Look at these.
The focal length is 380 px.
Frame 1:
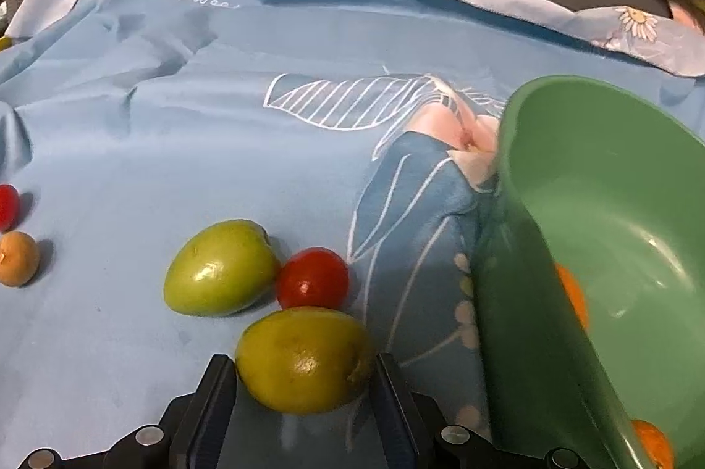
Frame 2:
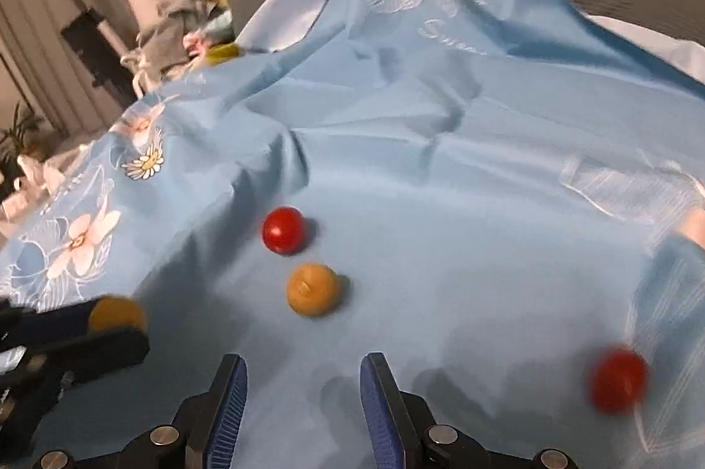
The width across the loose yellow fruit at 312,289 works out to 0.028 meters.
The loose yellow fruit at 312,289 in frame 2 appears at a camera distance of 0.181 meters.
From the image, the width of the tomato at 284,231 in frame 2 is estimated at 0.028 meters.
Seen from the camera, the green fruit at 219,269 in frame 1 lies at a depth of 0.128 meters.
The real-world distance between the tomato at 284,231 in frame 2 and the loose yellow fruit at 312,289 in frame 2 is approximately 0.051 meters.
